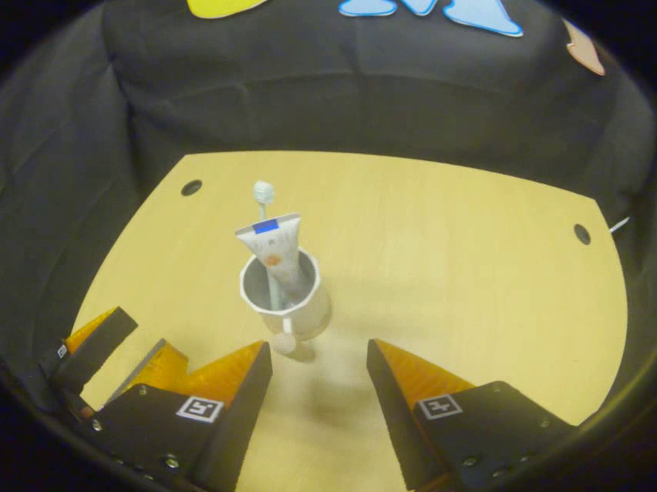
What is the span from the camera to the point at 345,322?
303 millimetres

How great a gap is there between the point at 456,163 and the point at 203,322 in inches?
24.15

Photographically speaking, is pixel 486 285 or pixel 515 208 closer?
pixel 486 285

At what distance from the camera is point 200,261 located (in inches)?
14.98

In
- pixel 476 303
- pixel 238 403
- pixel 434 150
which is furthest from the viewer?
pixel 434 150

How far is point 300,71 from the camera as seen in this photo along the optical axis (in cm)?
39.8

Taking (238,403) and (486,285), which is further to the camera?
(486,285)

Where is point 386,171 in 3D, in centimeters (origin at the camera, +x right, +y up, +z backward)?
(11.1, 16.0, -44.2)

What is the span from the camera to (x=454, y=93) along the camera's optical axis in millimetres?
341

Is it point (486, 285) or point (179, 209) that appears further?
point (179, 209)

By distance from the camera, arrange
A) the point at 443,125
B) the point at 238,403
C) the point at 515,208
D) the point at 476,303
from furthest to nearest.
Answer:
1. the point at 443,125
2. the point at 515,208
3. the point at 476,303
4. the point at 238,403

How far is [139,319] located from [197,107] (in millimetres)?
630

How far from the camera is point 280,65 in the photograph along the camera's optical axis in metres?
0.39

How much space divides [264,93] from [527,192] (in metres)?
0.63

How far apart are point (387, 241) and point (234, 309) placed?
9.88 inches

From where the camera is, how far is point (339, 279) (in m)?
0.34

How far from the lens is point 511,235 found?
1.079 ft

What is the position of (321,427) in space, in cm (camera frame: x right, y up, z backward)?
(-0.6, -25.6, -22.7)

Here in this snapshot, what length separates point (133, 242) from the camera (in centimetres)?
42.9

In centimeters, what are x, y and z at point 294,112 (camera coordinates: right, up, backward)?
(-7.8, 35.7, -50.0)

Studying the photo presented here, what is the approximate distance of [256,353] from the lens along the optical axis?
0.13 metres

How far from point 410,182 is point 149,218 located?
56.7 cm

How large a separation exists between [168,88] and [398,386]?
853 millimetres
